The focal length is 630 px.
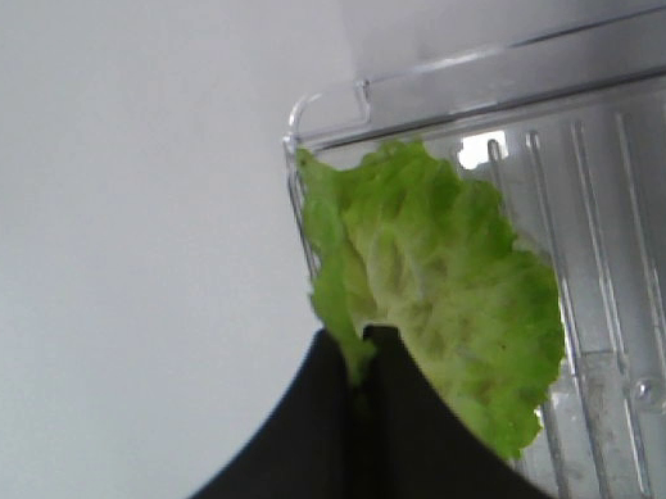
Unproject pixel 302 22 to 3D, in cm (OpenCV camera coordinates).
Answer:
(-0.9, -6.5, 17.9)

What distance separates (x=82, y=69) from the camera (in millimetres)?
207

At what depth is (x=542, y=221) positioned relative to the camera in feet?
0.56

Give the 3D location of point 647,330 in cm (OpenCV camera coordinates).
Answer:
(8.4, 2.1, 17.0)

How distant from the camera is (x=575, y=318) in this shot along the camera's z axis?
176 millimetres

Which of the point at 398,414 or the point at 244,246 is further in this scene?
the point at 244,246

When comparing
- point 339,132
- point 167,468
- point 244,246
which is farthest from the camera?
point 167,468

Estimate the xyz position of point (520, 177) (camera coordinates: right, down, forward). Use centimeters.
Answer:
(5.1, -2.0, 17.1)

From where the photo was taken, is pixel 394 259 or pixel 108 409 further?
pixel 108 409

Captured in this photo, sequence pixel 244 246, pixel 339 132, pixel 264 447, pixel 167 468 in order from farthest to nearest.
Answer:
pixel 167 468
pixel 244 246
pixel 339 132
pixel 264 447

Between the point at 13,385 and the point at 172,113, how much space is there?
0.13 metres

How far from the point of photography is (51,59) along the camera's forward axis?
210 mm

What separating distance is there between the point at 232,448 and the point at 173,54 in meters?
0.13

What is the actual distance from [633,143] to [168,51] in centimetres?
13.7

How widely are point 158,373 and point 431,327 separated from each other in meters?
0.11

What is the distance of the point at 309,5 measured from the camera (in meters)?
0.18

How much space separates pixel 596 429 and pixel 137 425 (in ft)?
0.51

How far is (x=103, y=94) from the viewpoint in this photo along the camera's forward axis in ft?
0.68

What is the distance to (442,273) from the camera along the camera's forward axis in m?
0.17

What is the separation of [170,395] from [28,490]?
3.33 inches

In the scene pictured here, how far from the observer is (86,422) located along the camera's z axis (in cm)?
24.5

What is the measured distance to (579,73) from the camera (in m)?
0.16

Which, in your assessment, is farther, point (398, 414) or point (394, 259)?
point (394, 259)
